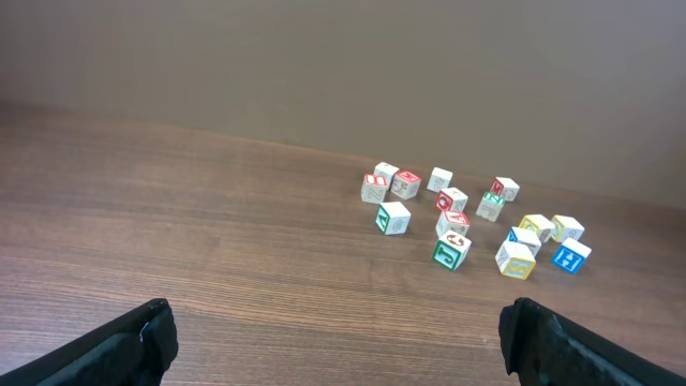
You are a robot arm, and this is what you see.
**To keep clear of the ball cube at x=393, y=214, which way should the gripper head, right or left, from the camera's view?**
Left

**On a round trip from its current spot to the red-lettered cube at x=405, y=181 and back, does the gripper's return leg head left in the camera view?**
Yes

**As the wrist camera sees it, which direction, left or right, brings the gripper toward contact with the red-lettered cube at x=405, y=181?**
Right

